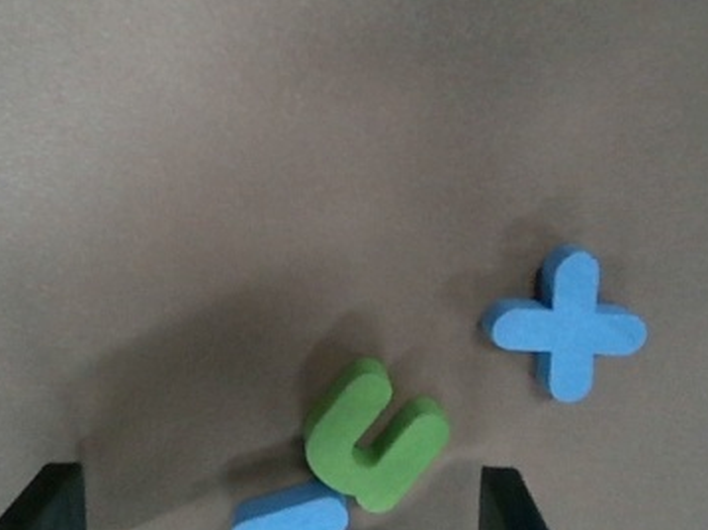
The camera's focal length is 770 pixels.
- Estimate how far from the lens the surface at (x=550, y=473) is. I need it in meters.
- I'd estimate 0.163 meters.
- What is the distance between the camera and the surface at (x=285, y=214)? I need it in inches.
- Roughly 5.7 inches.
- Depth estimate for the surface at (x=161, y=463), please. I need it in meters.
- 0.154 meters, roughly.
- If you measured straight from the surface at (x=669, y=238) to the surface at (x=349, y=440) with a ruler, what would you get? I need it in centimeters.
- About 7.4 centimeters apart.
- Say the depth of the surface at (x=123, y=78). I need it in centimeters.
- Somewhere near 13.5 centimeters.
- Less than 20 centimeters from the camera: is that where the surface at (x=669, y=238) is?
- yes
